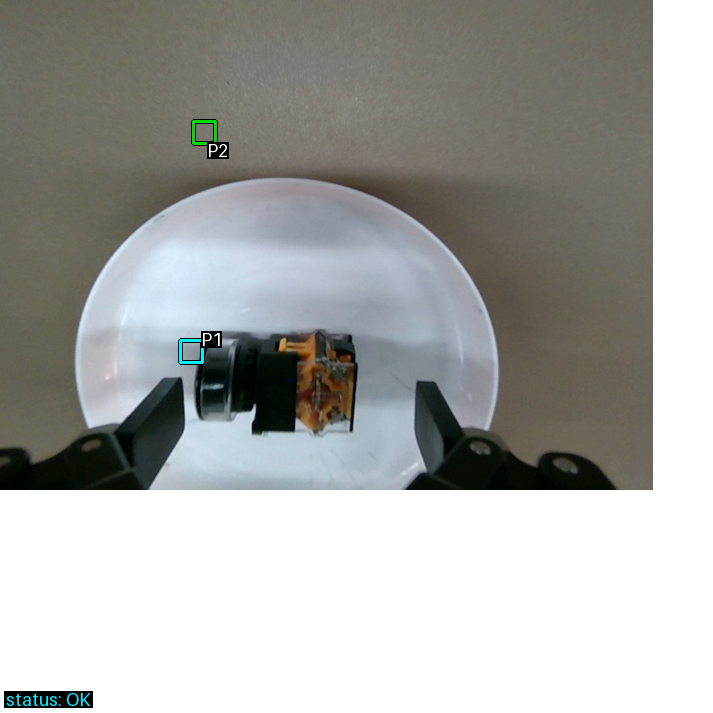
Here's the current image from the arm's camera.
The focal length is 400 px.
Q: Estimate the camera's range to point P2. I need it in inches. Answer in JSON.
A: {"value_in": 6.5}
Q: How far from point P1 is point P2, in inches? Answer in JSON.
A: {"value_in": 4.0}
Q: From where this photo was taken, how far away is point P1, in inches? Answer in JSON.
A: {"value_in": 7.3}
